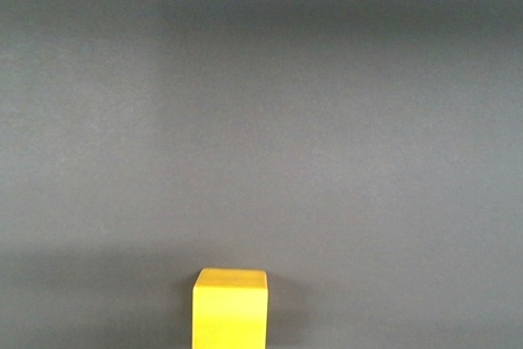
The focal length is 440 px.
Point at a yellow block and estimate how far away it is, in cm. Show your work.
Location: (229, 296)
Edges: (193, 312), (266, 315)
Span in pixels = sqrt((266 - 193)^2 + (315 - 312)^2) = 73 px
True span ≈ 4.7 cm
Distance = focal length * true span / span in pixels = 440 * 4.7 / 73 = 28.3 cm
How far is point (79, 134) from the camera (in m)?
0.33
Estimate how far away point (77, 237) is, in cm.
33.9
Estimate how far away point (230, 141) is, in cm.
32.8
